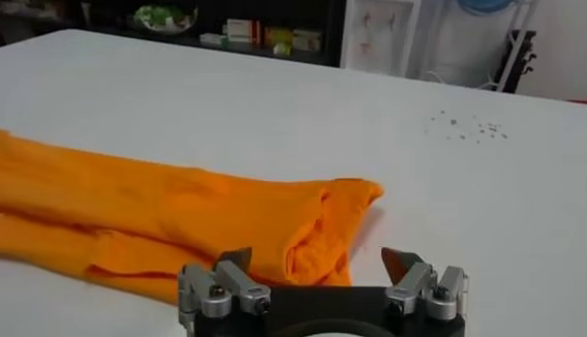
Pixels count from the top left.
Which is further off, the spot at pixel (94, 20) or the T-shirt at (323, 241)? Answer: Between the spot at pixel (94, 20) and the T-shirt at (323, 241), the one lying at greater depth is the spot at pixel (94, 20).
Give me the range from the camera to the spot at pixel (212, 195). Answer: The estimated depth of the spot at pixel (212, 195) from the camera is 336 mm.
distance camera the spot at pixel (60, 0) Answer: The depth of the spot at pixel (60, 0) is 2124 mm.
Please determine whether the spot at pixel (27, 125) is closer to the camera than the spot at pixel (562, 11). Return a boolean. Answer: true
